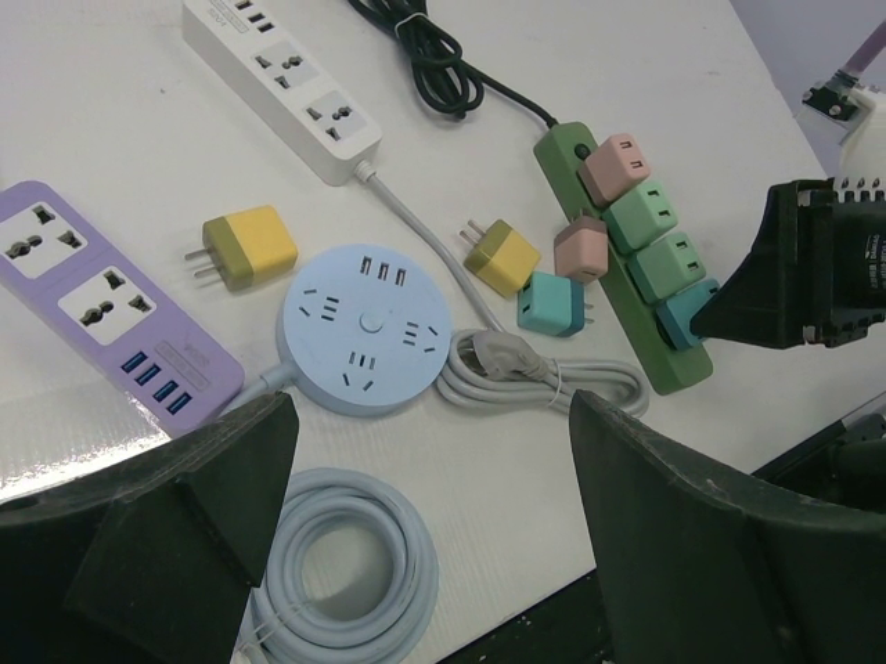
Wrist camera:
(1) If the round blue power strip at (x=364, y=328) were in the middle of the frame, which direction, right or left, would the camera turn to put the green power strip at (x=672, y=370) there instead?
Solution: right
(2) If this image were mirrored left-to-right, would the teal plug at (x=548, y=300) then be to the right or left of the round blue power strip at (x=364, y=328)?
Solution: left
